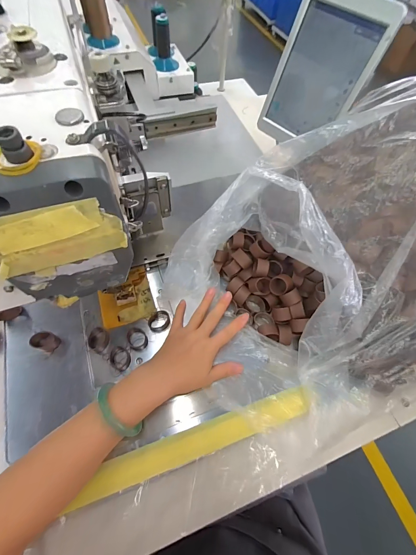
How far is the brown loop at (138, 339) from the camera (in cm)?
38.0
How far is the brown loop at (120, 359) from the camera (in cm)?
36.6
